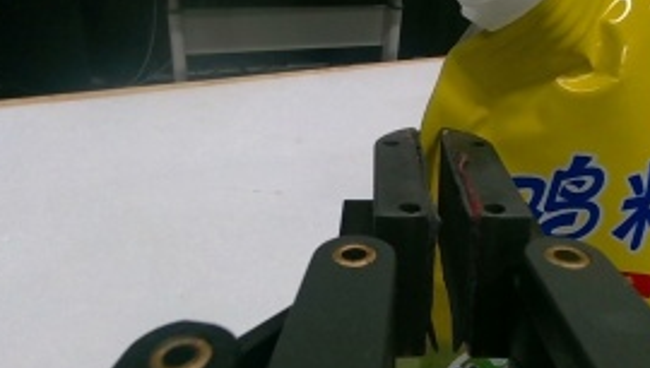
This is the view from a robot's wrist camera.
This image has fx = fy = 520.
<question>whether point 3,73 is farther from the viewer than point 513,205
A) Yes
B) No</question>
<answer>A</answer>
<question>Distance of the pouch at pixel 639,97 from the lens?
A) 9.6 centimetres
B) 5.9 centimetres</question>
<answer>A</answer>
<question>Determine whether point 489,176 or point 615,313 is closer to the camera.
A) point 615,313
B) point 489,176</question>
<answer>A</answer>
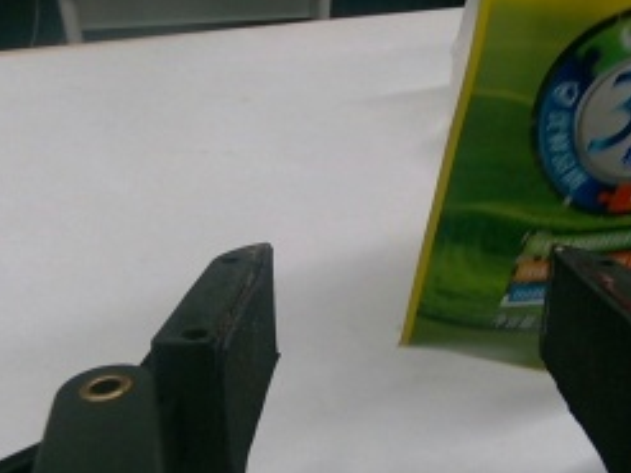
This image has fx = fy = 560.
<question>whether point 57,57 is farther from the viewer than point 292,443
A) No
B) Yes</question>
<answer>B</answer>
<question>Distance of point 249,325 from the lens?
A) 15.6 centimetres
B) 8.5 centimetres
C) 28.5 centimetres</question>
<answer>B</answer>
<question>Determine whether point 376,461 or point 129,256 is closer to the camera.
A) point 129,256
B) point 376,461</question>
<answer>B</answer>
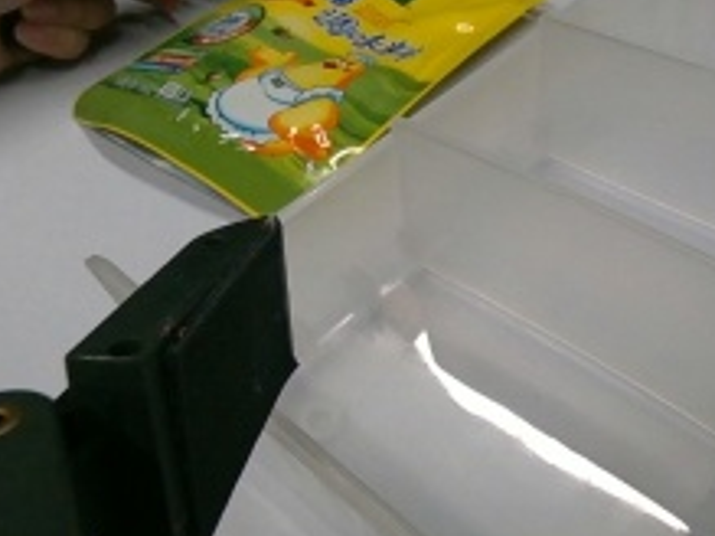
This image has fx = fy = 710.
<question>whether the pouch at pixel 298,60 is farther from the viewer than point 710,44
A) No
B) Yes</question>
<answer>B</answer>
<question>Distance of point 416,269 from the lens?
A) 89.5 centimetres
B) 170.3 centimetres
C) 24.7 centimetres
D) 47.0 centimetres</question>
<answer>C</answer>
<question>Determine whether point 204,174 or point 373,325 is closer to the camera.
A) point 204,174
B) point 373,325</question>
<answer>B</answer>
